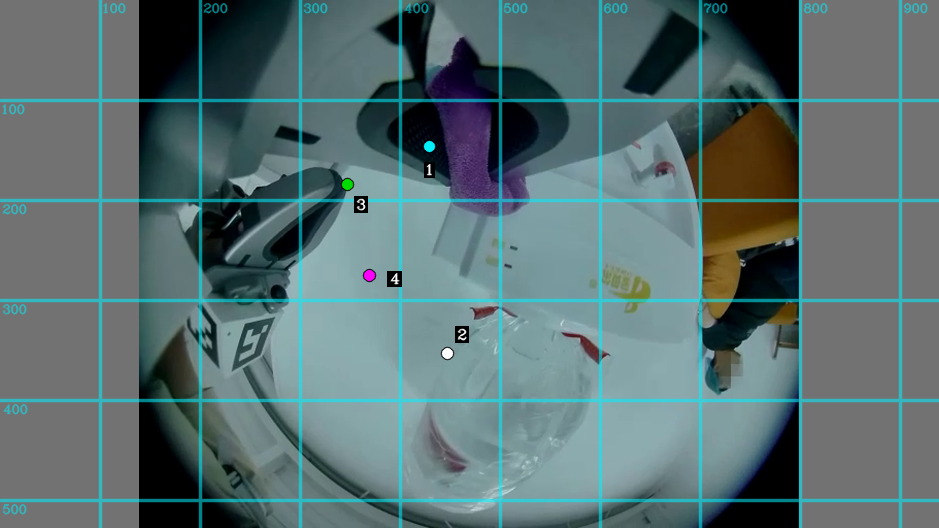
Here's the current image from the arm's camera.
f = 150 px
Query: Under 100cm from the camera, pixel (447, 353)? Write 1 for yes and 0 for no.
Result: 1
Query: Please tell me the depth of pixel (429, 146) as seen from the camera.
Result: approx. 7.8cm
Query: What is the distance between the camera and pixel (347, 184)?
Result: approx. 58.5cm
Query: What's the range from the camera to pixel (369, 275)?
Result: approx. 50.9cm
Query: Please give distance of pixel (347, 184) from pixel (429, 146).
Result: approx. 80.9cm
